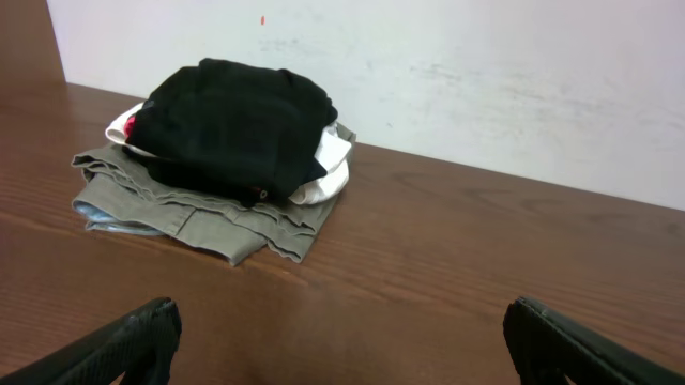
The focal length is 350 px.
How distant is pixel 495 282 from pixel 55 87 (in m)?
0.74

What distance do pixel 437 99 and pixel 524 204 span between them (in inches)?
8.35

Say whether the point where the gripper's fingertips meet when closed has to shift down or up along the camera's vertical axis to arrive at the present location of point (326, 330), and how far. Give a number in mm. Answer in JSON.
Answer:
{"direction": "down", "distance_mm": 78}

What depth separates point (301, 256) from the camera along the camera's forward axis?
338 millimetres

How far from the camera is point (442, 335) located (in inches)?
11.77

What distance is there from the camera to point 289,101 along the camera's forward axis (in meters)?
0.41

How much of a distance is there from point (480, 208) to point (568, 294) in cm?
16.0

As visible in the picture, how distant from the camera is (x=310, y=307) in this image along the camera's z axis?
29.9 centimetres

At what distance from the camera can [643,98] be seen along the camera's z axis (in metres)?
0.53

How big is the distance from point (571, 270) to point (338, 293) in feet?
0.95

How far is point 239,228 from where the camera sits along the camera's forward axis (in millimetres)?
329

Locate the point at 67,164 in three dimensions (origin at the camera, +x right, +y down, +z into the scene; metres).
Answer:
(-0.332, -0.035, 0.410)

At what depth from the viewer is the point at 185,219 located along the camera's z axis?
1.064ft

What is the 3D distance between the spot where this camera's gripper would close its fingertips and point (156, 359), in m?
0.05

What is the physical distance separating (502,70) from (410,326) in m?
0.42

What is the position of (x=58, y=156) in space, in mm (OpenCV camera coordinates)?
(-351, -45, 419)

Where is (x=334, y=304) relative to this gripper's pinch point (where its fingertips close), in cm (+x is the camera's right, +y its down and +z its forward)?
(-0.9, 6.4, 21.1)

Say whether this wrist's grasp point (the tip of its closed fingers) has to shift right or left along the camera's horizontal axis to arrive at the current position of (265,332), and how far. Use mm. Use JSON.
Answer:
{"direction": "left", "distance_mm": 62}

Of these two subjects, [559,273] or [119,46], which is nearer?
[559,273]

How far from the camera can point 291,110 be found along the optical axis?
1.256ft

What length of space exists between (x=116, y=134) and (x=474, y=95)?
0.49 m

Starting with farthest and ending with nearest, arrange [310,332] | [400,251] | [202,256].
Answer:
[400,251]
[202,256]
[310,332]

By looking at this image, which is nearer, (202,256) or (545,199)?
(202,256)

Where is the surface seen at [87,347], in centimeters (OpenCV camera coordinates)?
(-4.9, 2.9, 6.5)

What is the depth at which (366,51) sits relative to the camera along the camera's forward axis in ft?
1.75

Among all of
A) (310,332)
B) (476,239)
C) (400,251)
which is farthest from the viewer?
(476,239)
